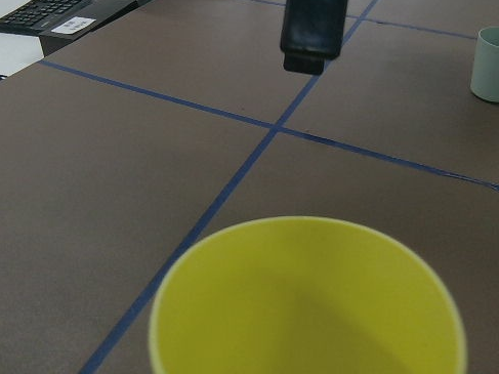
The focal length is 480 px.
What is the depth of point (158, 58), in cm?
74.0
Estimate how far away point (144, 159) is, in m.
0.539
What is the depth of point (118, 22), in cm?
85.5
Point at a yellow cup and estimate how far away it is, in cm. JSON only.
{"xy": [283, 294], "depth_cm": 14.5}
